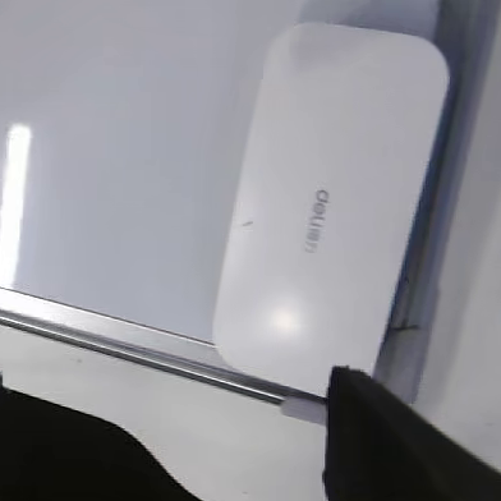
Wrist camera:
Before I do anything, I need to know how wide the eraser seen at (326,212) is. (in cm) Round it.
My estimate is 6 cm.
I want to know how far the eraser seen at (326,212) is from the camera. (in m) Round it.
It's about 0.22 m away.
